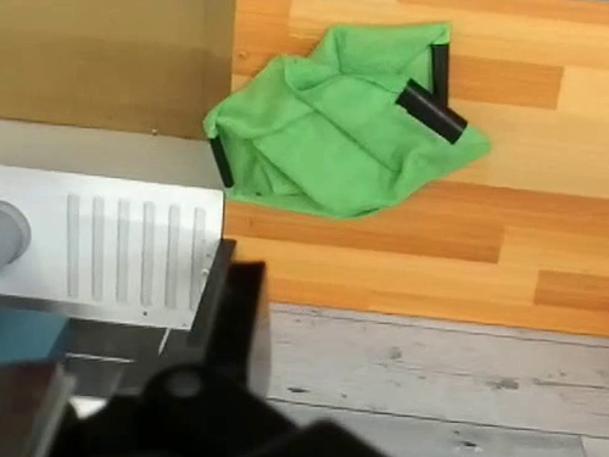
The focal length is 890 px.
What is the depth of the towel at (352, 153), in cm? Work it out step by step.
True size ~ 11.4 cm
Opposite edges: (315, 46), (373, 213)
Size in pixels = sqrt((373 - 315)**2 + (213 - 46)**2) = 177 px
Distance = focal length * true size / size in pixels = 890 * 11.4 / 177 = 57.3 cm
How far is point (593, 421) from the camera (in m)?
0.550
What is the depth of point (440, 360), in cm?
60.4
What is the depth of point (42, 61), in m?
0.706
